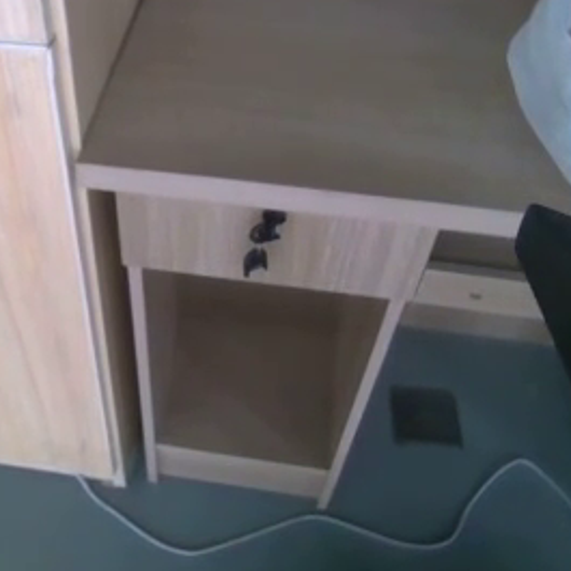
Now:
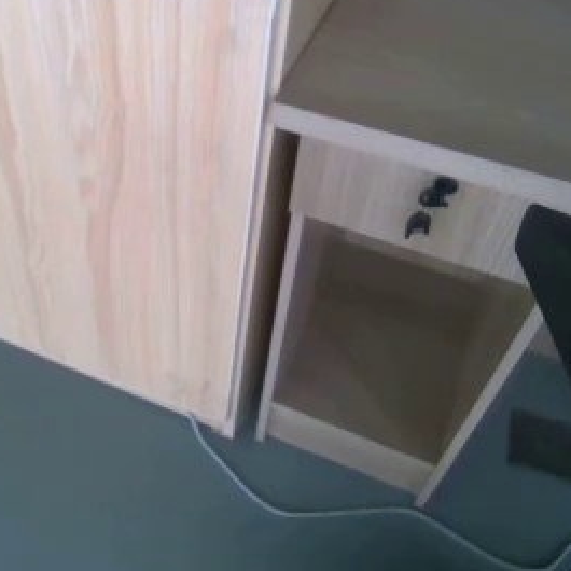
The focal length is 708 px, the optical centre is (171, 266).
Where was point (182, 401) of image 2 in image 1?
[62, 466]
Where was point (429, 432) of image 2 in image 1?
[316, 440]
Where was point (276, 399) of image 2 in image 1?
[160, 441]
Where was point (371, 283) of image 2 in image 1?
[233, 295]
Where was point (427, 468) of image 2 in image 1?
[322, 474]
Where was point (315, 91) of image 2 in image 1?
[120, 142]
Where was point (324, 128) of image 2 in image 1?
[136, 181]
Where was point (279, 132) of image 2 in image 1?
[91, 192]
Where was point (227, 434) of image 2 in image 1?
[119, 484]
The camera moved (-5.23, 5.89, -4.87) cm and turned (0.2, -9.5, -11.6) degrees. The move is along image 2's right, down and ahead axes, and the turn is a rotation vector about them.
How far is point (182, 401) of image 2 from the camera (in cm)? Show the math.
Same point in image 1: (62, 466)
Lens distortion: small
Without the rotation = (62, 466) rotated by (-0.2, 9.5, 11.6) degrees = (142, 452)
Parallax in y = 452 - 401 = 51 px
Pixels from centre = 452 - 266 = 186 px
Depth = (focal length * move down - pixels from centre * move ahead) / parallax = (708 * 5.89 - 186 * (-4.87)) / 51 = (4170.12 - (-905.82)) / 51 = 5075.94 / 51 = 99.5 cm
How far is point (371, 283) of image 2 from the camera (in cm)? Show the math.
Same point in image 1: (233, 295)
Lens distortion: small
Without the rotation = (233, 295) rotated by (-0.2, 9.5, 11.6) degrees = (346, 323)
Parallax in y = 323 - 283 = 40 px
Pixels from centre = 323 - 266 = 57 px
Depth = (focal length * move down - pixels from centre * move ahead) / parallax = (708 * 5.89 - 57 * (-4.87)) / 40 = (4170.12 - (-277.59)) / 40 = 4447.71 / 40 = 111.2 cm
